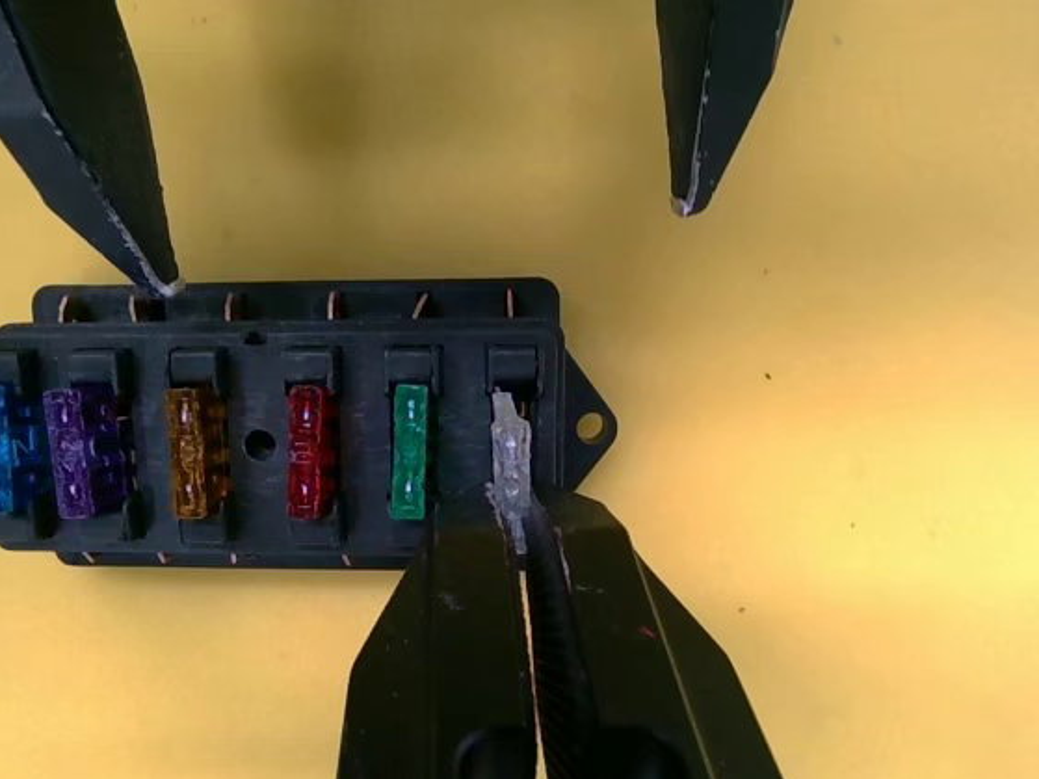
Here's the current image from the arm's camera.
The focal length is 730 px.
Tip to tip, the purple fuse at column 92, row 463 measures about 2.1 cm.
A straight line from the red fuse at column 309, row 400 to the purple fuse at column 92, row 463 would be 3.6 cm long.
The real-world distance between the green fuse at column 409, row 469 and the blue fuse at column 12, row 478 is approximately 6.5 cm.
Taking its longest dimension, the red fuse at column 309, row 400 measures about 2.1 cm.
